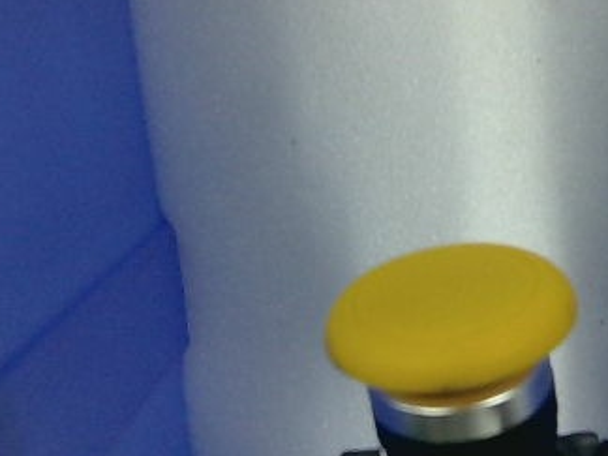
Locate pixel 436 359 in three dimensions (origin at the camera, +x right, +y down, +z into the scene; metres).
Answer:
(0.020, 0.020, 0.134)

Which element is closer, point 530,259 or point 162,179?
point 530,259

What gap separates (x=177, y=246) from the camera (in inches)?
8.67

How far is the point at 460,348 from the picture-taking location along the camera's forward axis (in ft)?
0.441

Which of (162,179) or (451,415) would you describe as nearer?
(451,415)

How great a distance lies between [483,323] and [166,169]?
0.104m

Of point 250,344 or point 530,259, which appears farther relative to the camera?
point 250,344

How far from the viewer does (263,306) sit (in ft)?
0.724

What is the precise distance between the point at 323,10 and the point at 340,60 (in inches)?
0.48

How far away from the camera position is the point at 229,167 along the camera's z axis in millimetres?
213

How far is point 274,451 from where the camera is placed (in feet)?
0.755

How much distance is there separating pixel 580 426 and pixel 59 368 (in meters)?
0.129

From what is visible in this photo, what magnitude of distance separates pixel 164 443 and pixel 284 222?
5.8cm

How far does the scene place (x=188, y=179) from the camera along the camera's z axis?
0.215m

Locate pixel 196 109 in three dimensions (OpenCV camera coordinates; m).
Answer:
(-0.025, -0.028, 0.210)

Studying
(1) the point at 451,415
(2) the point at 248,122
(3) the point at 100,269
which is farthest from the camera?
(2) the point at 248,122

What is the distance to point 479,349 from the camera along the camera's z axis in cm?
13.4

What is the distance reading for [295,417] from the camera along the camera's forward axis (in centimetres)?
22.7

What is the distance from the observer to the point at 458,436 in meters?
0.136

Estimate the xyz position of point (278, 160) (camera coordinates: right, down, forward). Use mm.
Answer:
(-6, -16, 211)

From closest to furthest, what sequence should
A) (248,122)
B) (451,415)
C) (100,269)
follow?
(451,415) → (100,269) → (248,122)

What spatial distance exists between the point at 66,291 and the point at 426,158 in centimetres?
8.6

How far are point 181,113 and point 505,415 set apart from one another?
112 millimetres
